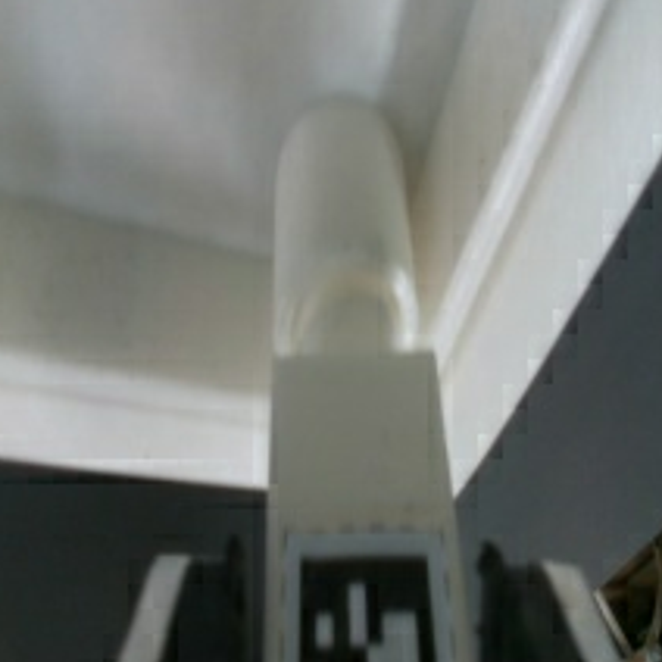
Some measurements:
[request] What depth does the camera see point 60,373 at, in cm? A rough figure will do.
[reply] Somewhere near 11 centimeters.
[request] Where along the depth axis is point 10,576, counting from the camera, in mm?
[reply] Maybe 232 millimeters.
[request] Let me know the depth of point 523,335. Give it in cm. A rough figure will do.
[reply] The camera is 11 centimeters from point 523,335.
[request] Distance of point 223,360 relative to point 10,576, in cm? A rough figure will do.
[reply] It comes to 18 centimeters.
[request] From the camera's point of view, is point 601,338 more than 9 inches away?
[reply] no
